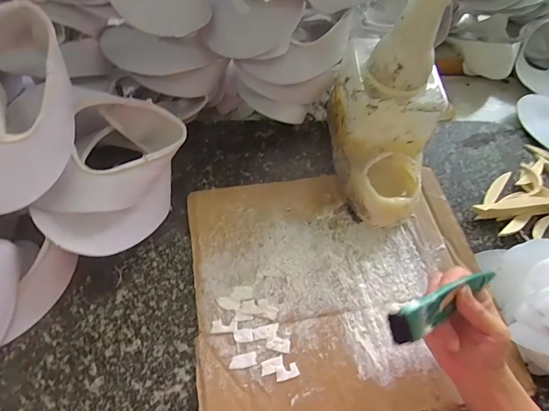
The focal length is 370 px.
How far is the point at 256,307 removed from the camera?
393mm

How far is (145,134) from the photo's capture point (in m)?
0.412

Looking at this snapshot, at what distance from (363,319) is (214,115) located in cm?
34.0

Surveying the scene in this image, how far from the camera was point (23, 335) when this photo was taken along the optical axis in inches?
14.61

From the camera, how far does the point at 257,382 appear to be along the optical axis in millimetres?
365

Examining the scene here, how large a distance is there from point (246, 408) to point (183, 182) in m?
0.259

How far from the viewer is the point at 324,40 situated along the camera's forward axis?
473 mm

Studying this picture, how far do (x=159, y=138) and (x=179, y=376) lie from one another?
249 millimetres

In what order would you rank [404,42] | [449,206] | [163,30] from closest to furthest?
[404,42]
[163,30]
[449,206]

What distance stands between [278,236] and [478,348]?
8.60 inches

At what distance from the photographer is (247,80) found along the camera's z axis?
1.544 ft

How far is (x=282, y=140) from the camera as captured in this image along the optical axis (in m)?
0.509

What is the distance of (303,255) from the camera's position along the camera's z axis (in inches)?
16.78

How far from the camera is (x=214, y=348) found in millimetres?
375

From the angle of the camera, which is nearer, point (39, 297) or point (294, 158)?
point (39, 297)

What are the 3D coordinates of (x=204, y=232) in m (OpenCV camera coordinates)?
(-0.081, 0.030, 0.425)

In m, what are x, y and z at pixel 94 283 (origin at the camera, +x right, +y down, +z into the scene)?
(-0.193, 0.082, 0.401)

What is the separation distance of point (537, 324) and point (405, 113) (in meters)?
0.254

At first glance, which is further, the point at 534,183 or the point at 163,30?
the point at 534,183

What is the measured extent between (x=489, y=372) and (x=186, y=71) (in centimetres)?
44.0

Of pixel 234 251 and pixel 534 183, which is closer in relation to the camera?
pixel 234 251

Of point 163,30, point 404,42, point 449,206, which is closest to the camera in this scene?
point 404,42

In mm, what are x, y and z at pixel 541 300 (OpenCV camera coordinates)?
(277, 97, 397)
